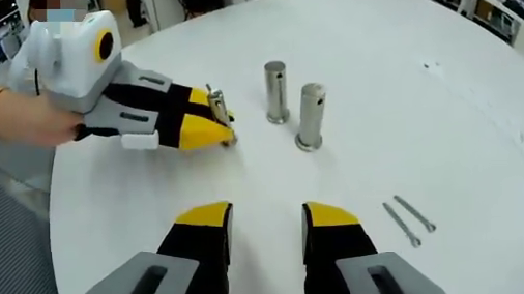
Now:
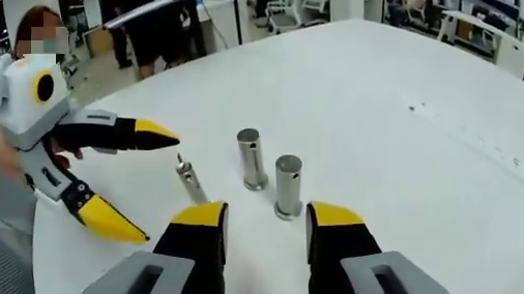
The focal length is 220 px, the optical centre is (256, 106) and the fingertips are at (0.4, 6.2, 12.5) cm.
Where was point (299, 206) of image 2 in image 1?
[319, 139]
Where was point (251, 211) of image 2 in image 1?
[271, 144]
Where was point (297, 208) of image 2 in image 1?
[318, 141]
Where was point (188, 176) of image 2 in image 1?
[218, 102]
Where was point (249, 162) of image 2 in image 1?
[274, 93]
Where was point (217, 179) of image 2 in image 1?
[241, 114]
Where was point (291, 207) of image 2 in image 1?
[312, 138]
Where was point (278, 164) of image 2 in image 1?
[303, 90]
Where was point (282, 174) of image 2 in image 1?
[307, 99]
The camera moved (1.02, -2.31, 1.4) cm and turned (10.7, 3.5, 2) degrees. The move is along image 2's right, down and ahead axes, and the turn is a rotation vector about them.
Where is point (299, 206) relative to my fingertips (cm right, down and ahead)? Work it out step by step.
Match in image 1: (319, 139)
Lens distortion: too large to triangulate
Depth by eye ≈ 18.0 cm
Right of the camera ≈ 3.9 cm
Down from the camera ≈ 8.9 cm
Offset = (right, down, depth) - fingertips = (3.9, 8.9, 18.0) - (0.4, 6.2, 12.5) = (3.5, 2.7, 5.5) cm
Would the fingertips close on that exact spot? no
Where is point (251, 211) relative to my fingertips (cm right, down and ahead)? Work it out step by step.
Match in image 1: (271, 144)
Lens distortion: too large to triangulate
Depth by eye ≈ 19.0 cm
Right of the camera ≈ -0.5 cm
Down from the camera ≈ 9.8 cm
Offset = (right, down, depth) - fingertips = (-0.5, 9.8, 19.0) - (0.4, 6.2, 12.5) = (-0.9, 3.6, 6.5) cm
Would the fingertips close on that exact spot? no
